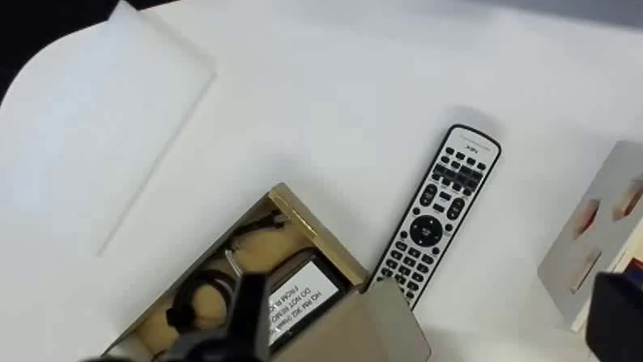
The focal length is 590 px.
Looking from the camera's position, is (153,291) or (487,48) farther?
(153,291)

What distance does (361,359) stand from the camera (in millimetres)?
471

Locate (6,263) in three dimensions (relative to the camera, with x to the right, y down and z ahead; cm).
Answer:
(-34.8, 9.2, 64.9)

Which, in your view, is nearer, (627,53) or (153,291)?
(627,53)

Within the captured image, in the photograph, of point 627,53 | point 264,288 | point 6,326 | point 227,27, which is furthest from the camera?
point 6,326

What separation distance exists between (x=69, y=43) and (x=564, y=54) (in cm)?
46.7

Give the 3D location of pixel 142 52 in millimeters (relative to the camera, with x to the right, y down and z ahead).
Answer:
(-175, -125, 588)

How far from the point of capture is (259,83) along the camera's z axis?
0.57 metres

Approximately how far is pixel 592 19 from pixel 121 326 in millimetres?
550

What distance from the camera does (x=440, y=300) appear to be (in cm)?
57.2

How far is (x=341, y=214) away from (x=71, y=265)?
0.30 m

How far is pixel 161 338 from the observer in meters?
0.63

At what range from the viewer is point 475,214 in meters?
0.56

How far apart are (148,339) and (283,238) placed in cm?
19.5

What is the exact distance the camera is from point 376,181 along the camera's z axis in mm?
568

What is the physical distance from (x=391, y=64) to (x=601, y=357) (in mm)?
429

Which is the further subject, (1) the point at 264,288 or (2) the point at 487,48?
(2) the point at 487,48

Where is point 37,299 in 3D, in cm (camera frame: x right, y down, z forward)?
(-31.6, 13.2, 65.0)

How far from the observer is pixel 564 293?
0.47 metres

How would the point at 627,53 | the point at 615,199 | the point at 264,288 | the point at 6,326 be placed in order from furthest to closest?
the point at 6,326 → the point at 627,53 → the point at 615,199 → the point at 264,288

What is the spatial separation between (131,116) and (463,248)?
351 millimetres

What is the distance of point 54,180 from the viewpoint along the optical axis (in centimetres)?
62.2

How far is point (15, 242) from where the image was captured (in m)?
0.64
